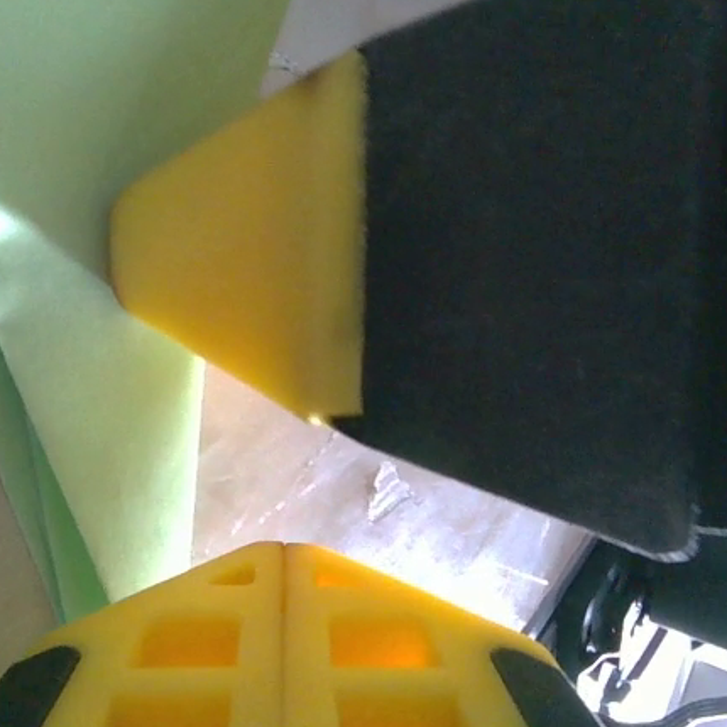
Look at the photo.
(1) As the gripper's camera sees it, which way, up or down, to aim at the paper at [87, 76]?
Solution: up
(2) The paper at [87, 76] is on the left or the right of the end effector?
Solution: left
